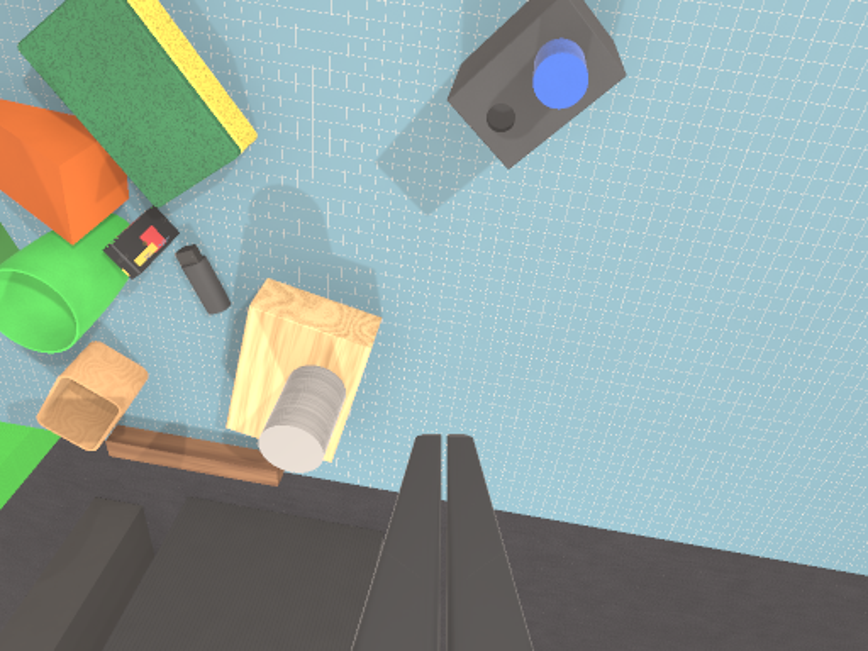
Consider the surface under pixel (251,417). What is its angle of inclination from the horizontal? 0 deg.
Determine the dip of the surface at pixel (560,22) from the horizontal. 0 deg.
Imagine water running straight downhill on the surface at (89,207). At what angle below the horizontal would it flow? 90 deg.
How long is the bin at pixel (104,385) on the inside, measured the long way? 6 cm.
